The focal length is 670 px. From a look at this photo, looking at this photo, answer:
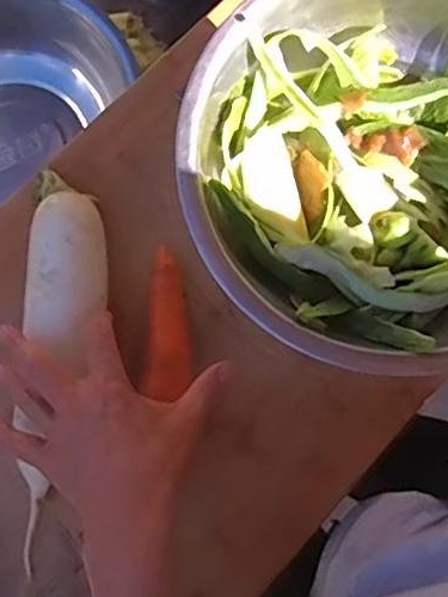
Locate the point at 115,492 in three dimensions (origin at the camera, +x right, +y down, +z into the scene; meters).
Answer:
(-0.062, 0.109, 0.380)

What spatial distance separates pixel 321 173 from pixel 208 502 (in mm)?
249

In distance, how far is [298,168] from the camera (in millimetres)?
455

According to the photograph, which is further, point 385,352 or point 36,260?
point 36,260

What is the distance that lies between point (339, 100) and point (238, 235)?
0.365 ft

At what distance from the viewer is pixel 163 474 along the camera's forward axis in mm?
388

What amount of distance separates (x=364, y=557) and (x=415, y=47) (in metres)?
0.350

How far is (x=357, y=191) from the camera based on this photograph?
0.458m

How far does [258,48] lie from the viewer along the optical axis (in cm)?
41.9

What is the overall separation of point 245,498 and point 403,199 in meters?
0.244

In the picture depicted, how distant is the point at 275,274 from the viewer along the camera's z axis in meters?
0.435

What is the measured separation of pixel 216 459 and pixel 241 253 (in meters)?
0.172

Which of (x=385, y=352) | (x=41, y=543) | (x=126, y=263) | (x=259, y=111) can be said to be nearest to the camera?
(x=385, y=352)

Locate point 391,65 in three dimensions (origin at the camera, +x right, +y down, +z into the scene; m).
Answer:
(0.115, -0.162, 0.465)

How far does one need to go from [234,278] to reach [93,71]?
42.5cm

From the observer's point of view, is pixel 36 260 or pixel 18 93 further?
pixel 18 93

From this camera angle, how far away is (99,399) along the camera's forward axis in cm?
40.8

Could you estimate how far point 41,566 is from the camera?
0.491 m

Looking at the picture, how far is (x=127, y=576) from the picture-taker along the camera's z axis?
366 millimetres

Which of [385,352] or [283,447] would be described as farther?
[283,447]

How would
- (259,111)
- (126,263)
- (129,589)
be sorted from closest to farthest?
(129,589) → (259,111) → (126,263)

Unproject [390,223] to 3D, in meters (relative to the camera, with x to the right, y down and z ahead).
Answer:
(0.107, -0.049, 0.443)

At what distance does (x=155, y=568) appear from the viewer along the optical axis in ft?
1.207
